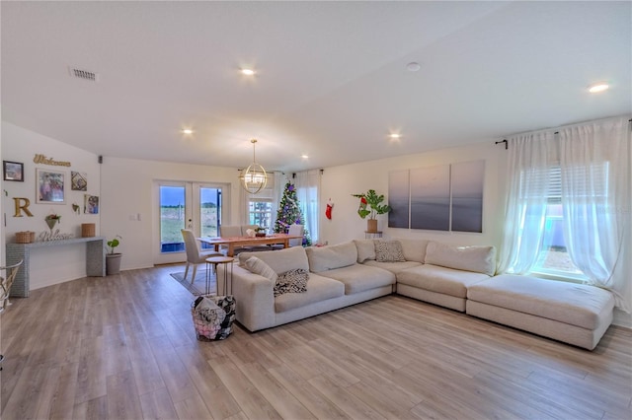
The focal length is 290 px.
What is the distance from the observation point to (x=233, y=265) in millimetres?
3885

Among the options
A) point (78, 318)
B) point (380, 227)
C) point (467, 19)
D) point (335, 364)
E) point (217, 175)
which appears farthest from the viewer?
point (217, 175)

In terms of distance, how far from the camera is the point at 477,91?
114 inches

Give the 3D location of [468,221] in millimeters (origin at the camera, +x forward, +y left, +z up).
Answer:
(4809, -2560, -191)

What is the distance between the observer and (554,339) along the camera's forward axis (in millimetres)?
2992

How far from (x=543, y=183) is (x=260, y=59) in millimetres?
4054

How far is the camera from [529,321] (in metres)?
3.12

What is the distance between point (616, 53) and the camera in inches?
84.4

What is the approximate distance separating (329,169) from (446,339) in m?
5.30

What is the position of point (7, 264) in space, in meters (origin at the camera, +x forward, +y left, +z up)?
(4.14, 4.45, -0.79)

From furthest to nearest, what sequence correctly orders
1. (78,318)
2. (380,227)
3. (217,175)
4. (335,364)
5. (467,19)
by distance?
(217,175) → (380,227) → (78,318) → (335,364) → (467,19)

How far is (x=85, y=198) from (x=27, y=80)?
3.47 meters

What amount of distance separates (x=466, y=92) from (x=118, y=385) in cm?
401

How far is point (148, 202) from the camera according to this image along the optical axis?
21.4ft

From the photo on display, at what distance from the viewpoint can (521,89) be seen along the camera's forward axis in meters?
2.79

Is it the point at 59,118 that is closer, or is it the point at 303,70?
the point at 303,70

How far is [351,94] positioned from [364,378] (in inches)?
107

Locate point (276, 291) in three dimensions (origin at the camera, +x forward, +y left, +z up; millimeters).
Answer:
(3404, 475, -968)

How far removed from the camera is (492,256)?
421 cm

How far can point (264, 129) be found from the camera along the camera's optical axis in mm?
4410

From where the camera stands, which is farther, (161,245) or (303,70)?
(161,245)

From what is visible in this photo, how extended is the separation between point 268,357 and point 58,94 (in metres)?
3.52

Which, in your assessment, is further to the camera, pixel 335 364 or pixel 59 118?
pixel 59 118
